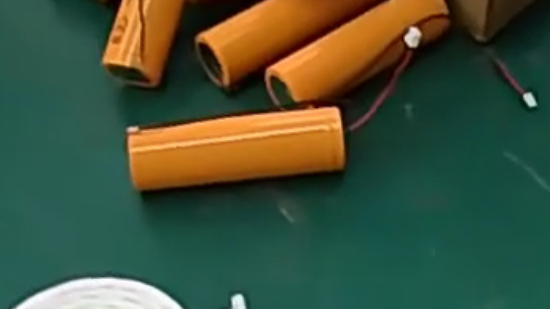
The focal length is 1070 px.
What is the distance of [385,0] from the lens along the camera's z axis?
39.8 centimetres

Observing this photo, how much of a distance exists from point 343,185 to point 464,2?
3.42 inches

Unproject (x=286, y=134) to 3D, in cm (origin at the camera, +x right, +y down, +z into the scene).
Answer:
(0.4, -0.7, 35.3)

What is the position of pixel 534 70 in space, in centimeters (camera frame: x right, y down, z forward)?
(9.7, -3.1, 39.2)

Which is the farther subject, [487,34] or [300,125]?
[487,34]

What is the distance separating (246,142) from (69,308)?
80 millimetres

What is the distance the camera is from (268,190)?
14.41 inches

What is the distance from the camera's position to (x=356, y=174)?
0.366 m

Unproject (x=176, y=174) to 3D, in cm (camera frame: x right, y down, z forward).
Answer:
(-3.2, 0.7, 35.3)

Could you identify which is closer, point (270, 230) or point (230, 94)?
point (270, 230)

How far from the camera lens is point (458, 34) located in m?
0.400

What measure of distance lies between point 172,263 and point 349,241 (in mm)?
58

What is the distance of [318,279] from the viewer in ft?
1.117

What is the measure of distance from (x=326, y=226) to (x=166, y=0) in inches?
4.10

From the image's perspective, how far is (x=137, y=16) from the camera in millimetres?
384

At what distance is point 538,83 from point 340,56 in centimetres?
7.5

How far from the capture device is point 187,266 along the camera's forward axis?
1.131 ft

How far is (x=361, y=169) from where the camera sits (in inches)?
14.49

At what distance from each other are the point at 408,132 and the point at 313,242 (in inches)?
2.25

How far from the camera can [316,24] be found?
0.394m
